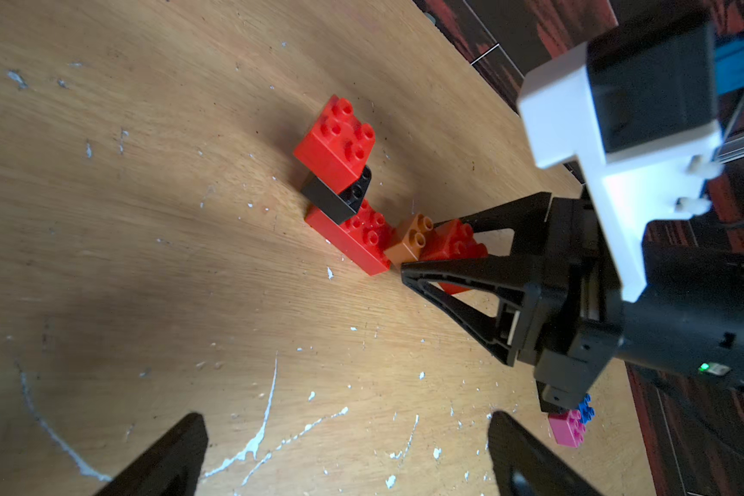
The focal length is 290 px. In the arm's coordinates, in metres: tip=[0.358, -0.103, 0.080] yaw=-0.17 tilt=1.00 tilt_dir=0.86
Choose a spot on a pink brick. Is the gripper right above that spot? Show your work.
Pink brick: pixel (568, 427)
Spot straight below the gripper: (253, 406)
Gap right in the image ≈ 0.362 m
Gap up in the image ≈ -0.042 m
Image right, in the arm's axes = (cos(yaw), sin(yaw)) = (cos(-0.17), sin(-0.17)) = (0.986, -0.169)
Image up, in the arm's axes = (-sin(yaw), cos(yaw)) = (0.169, 0.986)
Move = gap right · image right + gap up · image up = 0.362 · (0.986, -0.169) + (-0.042) · (0.169, 0.986) = (0.350, -0.103) m
Target = tip + move = (0.358, -0.103) + (0.350, -0.103) = (0.708, -0.206) m
Length of the move = √(0.350² + (-0.103)²) = 0.365 m
Lined up (within 0.02 m)? 0.365 ≥ 0.02, so no
